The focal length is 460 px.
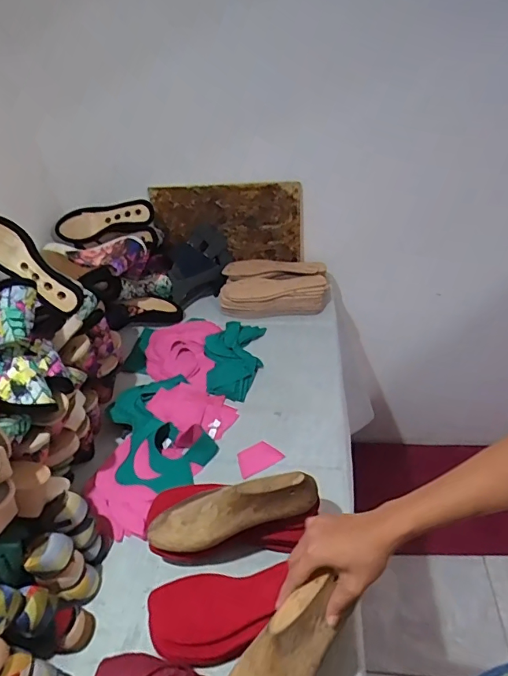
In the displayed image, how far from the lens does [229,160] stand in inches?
36.56

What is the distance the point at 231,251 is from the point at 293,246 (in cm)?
15.8

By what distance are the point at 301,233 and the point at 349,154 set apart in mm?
530

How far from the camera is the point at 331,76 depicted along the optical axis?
1.394ft

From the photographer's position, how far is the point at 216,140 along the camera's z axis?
2.852 feet

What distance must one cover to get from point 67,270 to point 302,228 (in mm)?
564

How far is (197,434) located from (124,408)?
6.54 inches

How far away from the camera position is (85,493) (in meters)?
0.776

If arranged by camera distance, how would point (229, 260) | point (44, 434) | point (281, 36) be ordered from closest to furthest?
point (281, 36), point (44, 434), point (229, 260)

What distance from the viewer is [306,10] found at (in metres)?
0.337

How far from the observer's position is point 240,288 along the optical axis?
1108 mm

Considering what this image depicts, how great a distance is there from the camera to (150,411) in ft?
2.838

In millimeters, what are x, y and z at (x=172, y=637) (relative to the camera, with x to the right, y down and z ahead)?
(-102, 374, 571)

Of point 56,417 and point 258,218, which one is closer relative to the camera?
point 56,417

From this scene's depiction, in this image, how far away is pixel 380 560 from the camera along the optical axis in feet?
1.507

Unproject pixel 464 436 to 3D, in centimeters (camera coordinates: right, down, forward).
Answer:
(70.1, 32.9, 152.6)

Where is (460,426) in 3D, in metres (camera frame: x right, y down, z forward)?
(0.669, 0.287, 1.480)

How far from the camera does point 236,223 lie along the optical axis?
1.133 metres

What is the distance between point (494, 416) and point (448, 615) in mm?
583

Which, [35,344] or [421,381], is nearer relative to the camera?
[35,344]

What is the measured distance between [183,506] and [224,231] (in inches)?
28.25

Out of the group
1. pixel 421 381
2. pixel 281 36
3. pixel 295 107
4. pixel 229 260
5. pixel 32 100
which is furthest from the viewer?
pixel 421 381

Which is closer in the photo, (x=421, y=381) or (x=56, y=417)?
(x=56, y=417)
